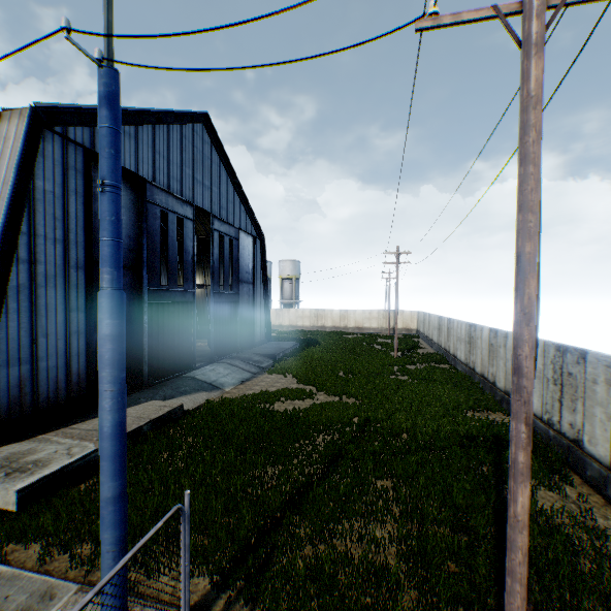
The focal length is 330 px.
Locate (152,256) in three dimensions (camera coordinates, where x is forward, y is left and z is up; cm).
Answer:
(1705, 798, 252)

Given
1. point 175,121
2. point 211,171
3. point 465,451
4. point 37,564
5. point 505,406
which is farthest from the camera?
point 211,171

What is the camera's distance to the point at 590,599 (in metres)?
5.80

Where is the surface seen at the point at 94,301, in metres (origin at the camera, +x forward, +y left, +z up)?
(14.29, 9.27, 0.14)

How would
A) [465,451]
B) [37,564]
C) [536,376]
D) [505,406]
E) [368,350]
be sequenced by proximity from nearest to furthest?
[37,564]
[465,451]
[536,376]
[505,406]
[368,350]

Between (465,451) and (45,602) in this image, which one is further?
(465,451)

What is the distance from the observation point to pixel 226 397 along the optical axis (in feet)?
54.4

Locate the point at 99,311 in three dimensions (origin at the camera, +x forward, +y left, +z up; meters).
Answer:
(3.95, 2.50, -0.07)

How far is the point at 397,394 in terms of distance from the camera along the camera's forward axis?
17318 mm

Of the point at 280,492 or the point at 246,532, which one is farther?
the point at 280,492

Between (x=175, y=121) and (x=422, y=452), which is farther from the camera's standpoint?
(x=175, y=121)

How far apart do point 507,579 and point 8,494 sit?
10173 mm

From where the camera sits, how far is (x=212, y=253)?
76.3 ft

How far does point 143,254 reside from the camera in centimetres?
1652

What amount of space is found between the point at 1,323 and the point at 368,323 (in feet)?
154

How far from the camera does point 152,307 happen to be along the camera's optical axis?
1703 cm

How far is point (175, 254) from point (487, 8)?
59.0 feet

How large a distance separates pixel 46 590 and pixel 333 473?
22.2ft

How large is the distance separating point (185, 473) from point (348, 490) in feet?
15.3

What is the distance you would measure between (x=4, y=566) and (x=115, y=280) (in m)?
6.44

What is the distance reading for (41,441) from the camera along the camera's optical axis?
10.1 meters

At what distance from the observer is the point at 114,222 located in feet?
13.1

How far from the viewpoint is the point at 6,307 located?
34.1 ft
